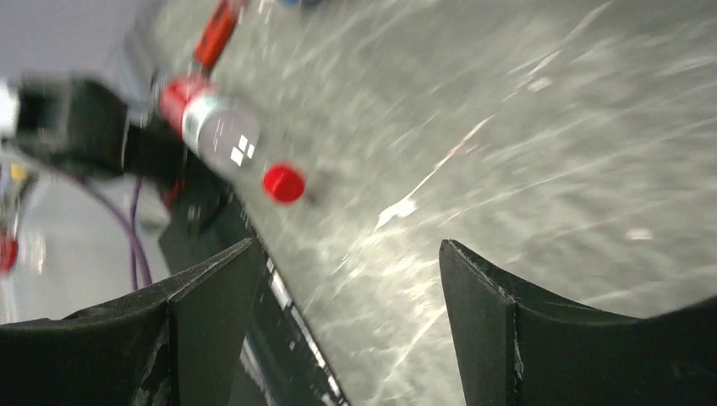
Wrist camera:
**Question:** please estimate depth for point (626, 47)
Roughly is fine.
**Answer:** ~22 centimetres.

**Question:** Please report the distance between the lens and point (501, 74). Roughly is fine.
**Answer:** ~26 centimetres.

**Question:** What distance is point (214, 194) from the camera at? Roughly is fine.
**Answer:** ~39 centimetres.

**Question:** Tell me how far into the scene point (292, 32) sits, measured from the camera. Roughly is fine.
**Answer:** ~38 centimetres.

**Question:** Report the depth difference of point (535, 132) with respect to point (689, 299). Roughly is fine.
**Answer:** ~5 centimetres.

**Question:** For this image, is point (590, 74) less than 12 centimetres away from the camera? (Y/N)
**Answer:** N.

